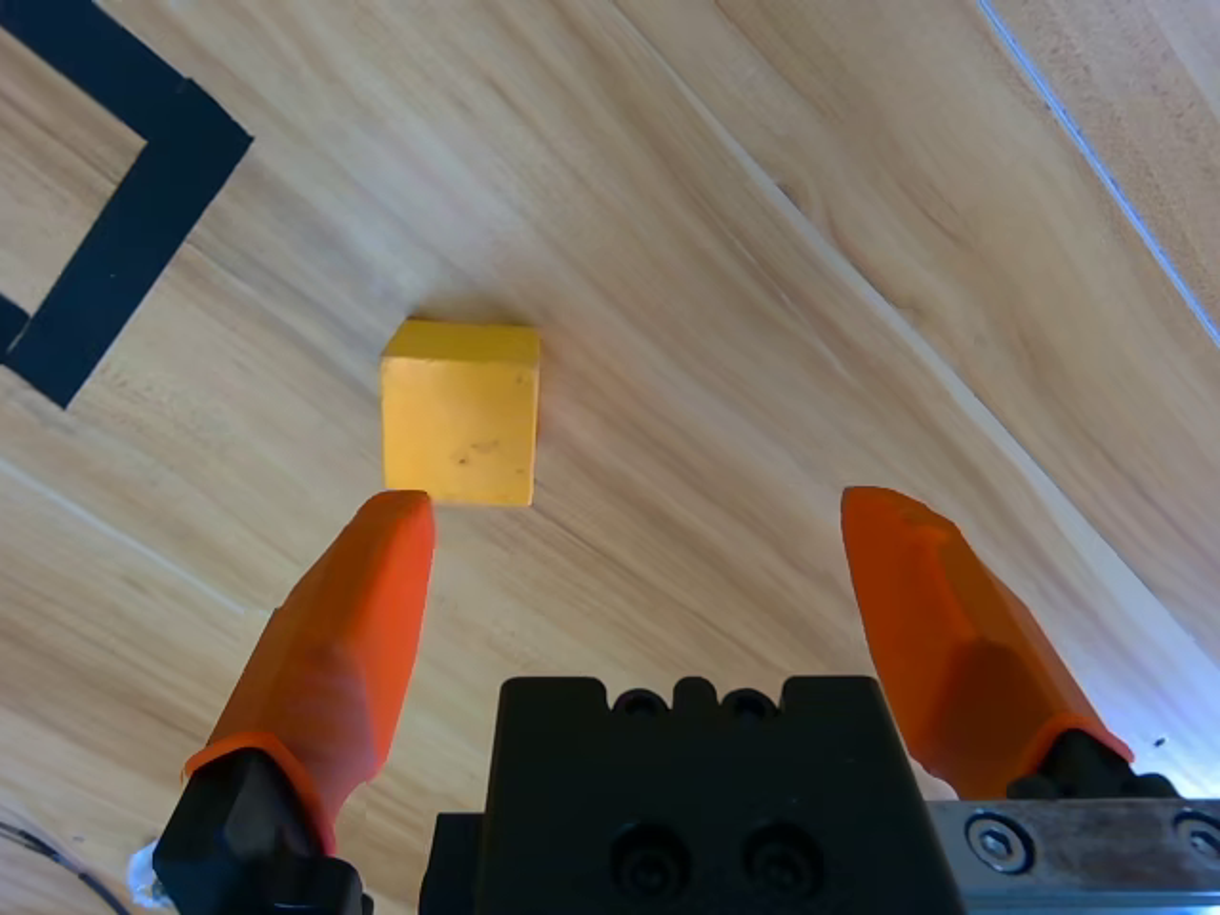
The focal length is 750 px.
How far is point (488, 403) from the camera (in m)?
0.189
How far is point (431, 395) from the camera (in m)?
0.187
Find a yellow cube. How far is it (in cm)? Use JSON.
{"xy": [460, 382], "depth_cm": 18.6}
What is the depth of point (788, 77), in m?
0.196
